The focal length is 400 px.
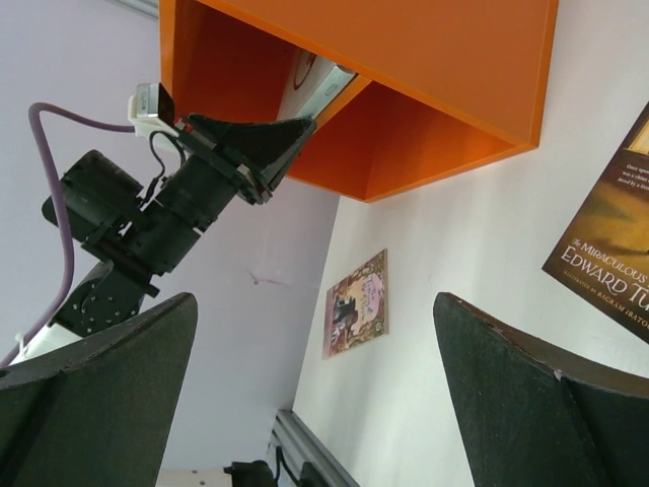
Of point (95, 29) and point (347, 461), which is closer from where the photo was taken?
point (347, 461)

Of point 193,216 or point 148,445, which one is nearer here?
point 148,445

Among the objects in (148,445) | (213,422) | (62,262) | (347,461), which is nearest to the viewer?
(148,445)

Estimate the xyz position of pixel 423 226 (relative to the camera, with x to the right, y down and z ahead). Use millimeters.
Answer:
(130, -26, 521)

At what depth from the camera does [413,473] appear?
417 mm

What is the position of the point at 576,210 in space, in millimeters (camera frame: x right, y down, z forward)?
(206, -30, 321)

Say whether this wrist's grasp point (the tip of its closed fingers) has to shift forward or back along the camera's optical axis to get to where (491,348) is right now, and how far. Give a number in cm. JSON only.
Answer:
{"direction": "back", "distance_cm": 4.9}

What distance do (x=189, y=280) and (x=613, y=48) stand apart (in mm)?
728

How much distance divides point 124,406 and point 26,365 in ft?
0.07

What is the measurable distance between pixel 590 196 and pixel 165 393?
319 millimetres

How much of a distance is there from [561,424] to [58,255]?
2.720ft

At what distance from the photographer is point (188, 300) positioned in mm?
139

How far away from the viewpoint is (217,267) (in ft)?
2.66

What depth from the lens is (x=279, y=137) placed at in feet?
1.27

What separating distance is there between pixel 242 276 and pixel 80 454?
29.98 inches

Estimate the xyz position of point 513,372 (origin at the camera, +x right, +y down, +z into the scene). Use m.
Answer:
(0.043, 0.028, 0.089)

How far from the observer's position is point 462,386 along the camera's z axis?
0.12 m

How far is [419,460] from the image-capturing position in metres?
0.41

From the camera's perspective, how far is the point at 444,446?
0.39 meters

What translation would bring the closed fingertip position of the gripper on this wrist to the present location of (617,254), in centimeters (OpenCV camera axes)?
(20.4, -1.5, 11.9)

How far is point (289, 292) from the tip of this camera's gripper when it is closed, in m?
0.72

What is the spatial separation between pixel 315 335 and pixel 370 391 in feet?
0.78

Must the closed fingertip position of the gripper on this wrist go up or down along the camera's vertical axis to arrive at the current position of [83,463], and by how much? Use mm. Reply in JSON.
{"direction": "down", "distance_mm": 23}

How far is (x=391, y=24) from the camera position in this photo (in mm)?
319

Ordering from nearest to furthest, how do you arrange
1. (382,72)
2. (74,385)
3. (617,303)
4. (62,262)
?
(74,385), (617,303), (382,72), (62,262)

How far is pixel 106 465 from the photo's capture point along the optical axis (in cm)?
8.7
